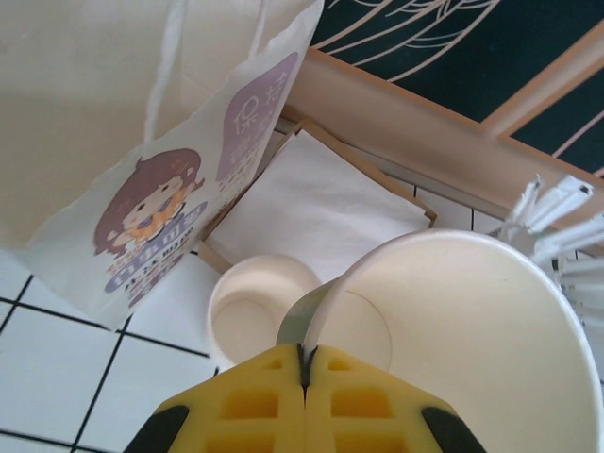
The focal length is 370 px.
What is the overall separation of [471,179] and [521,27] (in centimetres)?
24.4

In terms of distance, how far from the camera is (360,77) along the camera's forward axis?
44.9 cm

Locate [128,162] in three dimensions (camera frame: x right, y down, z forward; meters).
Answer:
(-0.070, -0.027, 0.151)

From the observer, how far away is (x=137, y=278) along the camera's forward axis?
0.286 m

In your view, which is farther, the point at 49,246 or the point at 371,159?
the point at 371,159

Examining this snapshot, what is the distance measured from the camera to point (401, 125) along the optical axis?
0.498 meters

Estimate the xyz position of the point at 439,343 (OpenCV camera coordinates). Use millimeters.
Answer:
(55, 45, 147)

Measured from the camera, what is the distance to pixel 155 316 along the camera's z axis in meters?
0.380

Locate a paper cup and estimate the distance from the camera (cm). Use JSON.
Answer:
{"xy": [472, 322], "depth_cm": 13.5}

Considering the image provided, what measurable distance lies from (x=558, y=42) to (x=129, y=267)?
435mm

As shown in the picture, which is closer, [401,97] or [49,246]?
[49,246]

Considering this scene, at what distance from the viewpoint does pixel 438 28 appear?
0.376 meters

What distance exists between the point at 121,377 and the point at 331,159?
331 millimetres

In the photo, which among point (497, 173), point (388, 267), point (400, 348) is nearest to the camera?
point (388, 267)

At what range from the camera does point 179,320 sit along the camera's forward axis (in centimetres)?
38.6

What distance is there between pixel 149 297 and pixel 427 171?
42.0cm

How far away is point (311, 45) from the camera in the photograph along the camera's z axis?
426 millimetres

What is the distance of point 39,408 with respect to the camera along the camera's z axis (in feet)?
1.068
